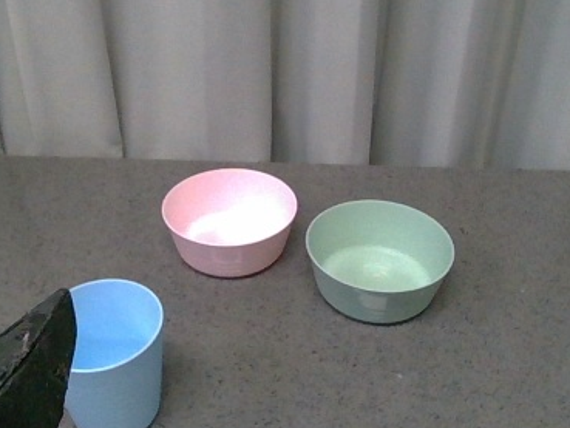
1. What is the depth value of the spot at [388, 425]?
42 centimeters
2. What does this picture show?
A pink bowl, a green bowl and a light blue cup sit on a speckled grey-brown surface in front of a pale grey curtain, with a dark gripper part at the lower left.
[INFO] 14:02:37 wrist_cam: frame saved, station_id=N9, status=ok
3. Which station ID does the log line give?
N9
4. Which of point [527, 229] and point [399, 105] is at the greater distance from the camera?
point [399, 105]
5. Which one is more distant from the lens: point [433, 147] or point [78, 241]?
point [433, 147]
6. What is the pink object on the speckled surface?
A bowl
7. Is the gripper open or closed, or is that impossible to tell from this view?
Can't tell from this view
